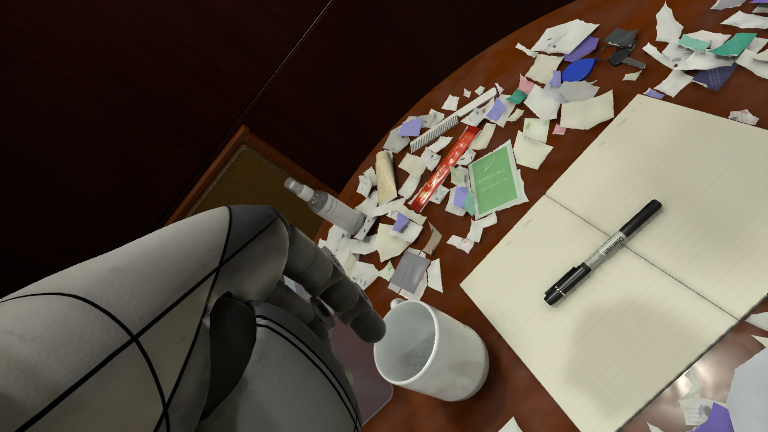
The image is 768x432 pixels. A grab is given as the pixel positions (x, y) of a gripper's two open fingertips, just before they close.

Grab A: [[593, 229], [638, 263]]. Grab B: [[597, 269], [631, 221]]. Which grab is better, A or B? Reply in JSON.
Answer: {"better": "A", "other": "too_narrow"}

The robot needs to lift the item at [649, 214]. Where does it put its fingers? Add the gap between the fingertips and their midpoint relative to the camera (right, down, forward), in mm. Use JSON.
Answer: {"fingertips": [[590, 246], [615, 266]], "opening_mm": 32, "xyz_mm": [203, 37, 377]}

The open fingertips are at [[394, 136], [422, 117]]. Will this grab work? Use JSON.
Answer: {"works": false, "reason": "slips"}

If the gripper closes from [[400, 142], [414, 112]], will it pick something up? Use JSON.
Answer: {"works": true}

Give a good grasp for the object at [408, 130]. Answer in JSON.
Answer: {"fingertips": [[397, 138], [427, 118]]}

